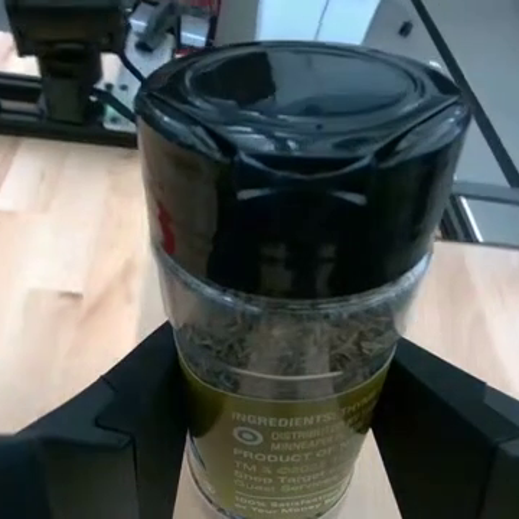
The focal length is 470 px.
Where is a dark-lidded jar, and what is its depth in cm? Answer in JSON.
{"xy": [302, 131], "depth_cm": 5.2}
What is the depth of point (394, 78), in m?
0.064
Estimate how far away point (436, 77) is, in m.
0.064
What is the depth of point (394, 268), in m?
0.060
